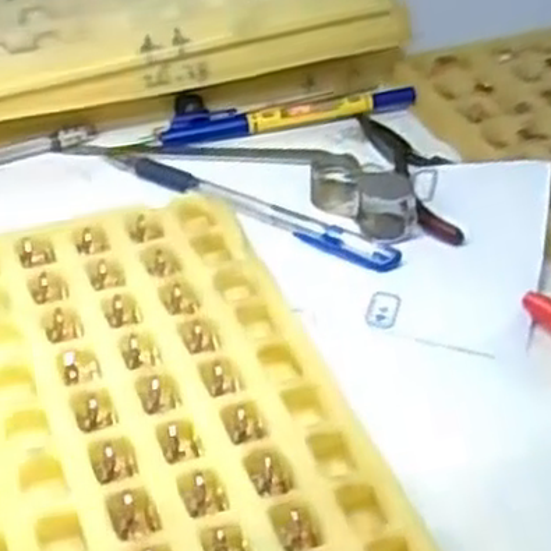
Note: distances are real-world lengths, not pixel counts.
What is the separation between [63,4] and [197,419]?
0.243 m

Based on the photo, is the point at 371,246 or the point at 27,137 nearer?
the point at 371,246

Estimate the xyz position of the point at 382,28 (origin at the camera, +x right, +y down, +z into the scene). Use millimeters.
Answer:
(56, -129, 523)

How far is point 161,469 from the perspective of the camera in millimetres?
353

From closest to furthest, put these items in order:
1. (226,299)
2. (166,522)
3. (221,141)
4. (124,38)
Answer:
(166,522)
(226,299)
(124,38)
(221,141)

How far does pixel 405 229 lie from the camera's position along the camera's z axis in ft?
1.572

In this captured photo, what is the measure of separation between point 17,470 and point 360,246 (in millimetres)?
193

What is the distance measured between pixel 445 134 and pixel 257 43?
4.47 inches

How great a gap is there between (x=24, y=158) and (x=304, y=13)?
161 millimetres

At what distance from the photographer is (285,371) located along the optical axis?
1.321 ft

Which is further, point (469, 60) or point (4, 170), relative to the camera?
point (469, 60)

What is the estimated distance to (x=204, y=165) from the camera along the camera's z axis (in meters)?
0.505

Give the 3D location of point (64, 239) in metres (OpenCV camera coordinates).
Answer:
(-0.095, -0.016, 0.441)

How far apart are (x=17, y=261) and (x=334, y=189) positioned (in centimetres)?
15.7

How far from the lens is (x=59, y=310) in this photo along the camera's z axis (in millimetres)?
410

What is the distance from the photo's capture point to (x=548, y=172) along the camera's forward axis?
48.3cm

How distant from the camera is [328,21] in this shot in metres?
0.508

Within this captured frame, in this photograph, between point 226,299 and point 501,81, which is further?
point 501,81

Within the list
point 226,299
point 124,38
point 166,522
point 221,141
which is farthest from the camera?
point 221,141

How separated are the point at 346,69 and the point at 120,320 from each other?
0.781ft

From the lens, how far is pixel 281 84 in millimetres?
560

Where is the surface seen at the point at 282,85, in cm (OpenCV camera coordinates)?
(0.4, -10.7, 56.1)

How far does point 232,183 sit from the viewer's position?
0.495m
